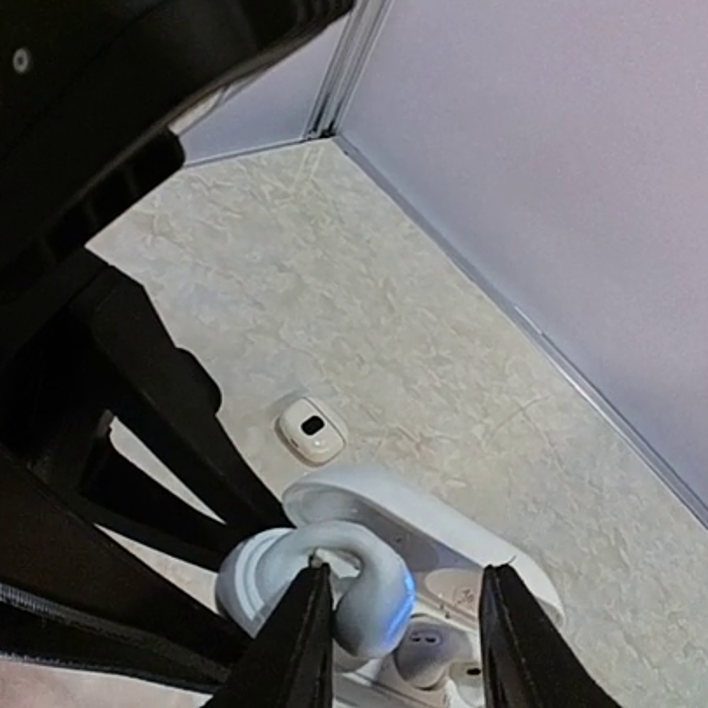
The earbud at x=261, y=569 left of the gripper? (Y/N)
Y.
How deep is the lid at x=443, y=546 relative to the fingertips, in the gripper's pointing direction? Use a full sentence.
Ignoring sideways offset, the lid at x=443, y=546 is ahead of the fingertips along the gripper's axis by 0.9 cm.
L/R offset to the lid at x=443, y=546 from the tips? Use a full sentence.
The off-center distance of the lid at x=443, y=546 from the gripper centerline is 0.7 cm to the right.
